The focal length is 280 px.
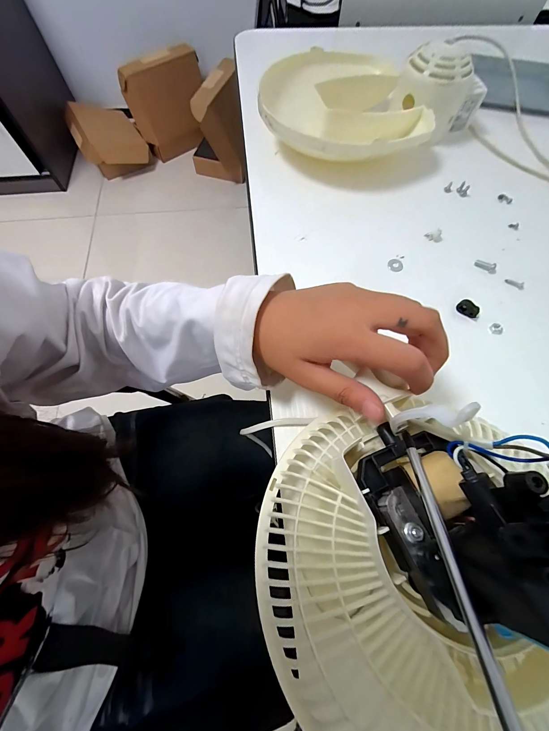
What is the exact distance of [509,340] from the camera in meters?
0.28

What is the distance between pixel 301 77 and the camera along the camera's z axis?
0.38 m

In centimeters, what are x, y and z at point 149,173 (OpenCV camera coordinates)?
(-59.7, -92.1, 136.0)

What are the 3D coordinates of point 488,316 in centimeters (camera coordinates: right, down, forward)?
(21.3, -4.9, 28.2)

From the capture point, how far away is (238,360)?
0.21 metres

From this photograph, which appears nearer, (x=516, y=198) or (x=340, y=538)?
(x=340, y=538)

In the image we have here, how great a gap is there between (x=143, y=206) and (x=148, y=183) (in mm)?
156

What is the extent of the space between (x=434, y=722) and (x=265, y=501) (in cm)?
12.1

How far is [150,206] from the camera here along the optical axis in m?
1.28

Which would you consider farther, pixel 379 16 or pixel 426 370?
pixel 379 16

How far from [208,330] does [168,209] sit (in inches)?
53.42

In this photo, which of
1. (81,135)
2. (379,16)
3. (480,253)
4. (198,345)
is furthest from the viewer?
(81,135)

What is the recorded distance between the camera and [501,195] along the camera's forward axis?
34.2 centimetres

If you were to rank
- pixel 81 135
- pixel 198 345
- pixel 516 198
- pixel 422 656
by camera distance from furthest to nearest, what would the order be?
1. pixel 81 135
2. pixel 516 198
3. pixel 198 345
4. pixel 422 656

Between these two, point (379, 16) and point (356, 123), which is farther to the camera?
point (379, 16)

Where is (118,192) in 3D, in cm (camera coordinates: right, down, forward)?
(-72.6, -80.7, 132.1)

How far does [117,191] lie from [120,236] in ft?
0.69

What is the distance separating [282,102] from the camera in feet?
1.28

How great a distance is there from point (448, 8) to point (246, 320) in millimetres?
813

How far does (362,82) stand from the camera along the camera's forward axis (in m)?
0.36

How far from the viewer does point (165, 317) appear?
0.23 metres

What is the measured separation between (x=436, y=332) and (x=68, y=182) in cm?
176.8

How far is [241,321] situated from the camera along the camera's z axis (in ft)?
0.66
